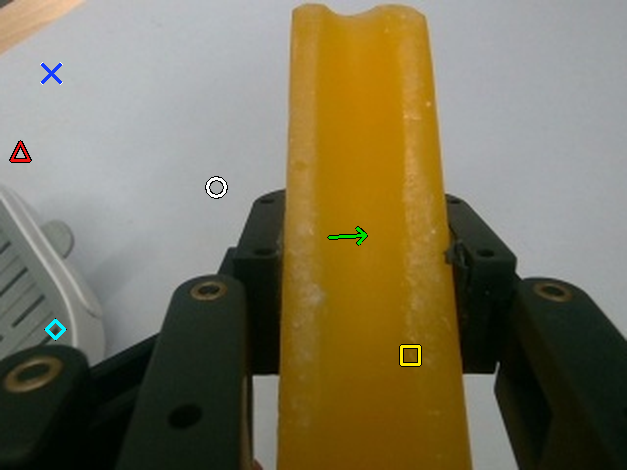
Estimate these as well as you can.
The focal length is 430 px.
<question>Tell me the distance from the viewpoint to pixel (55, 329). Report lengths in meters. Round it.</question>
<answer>0.19</answer>
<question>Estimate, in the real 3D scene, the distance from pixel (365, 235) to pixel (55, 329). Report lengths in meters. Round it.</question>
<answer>0.17</answer>
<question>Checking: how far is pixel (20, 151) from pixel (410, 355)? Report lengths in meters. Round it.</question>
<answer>0.28</answer>
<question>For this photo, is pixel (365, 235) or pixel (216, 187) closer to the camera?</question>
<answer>pixel (365, 235)</answer>
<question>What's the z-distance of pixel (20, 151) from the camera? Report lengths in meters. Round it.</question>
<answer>0.26</answer>
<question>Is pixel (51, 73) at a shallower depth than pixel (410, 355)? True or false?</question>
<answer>False.</answer>
